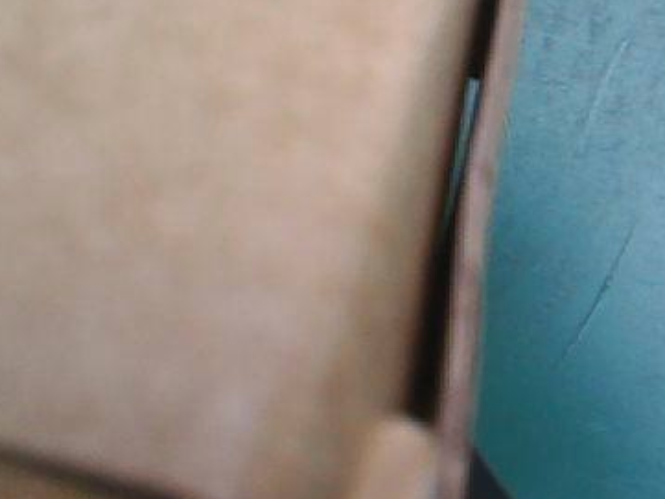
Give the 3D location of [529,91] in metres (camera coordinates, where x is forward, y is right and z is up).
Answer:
(0.245, 0.053, 0.043)

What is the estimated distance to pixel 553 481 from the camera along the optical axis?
0.232 meters

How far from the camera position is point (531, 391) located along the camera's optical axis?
0.773 feet

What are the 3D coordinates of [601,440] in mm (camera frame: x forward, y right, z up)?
(230, 68, -49)

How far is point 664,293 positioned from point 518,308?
1.45 inches

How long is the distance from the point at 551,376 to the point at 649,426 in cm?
2.7

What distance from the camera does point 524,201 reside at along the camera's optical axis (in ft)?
0.793

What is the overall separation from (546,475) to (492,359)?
0.032m

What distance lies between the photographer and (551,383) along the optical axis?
0.235 meters

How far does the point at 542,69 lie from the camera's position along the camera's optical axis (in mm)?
244

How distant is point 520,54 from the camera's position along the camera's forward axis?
247 millimetres

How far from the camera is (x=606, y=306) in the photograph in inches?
9.18

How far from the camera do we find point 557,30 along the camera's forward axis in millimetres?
245

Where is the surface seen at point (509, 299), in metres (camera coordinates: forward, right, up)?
(0.240, 0.047, -0.013)

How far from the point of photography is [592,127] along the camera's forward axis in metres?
0.239
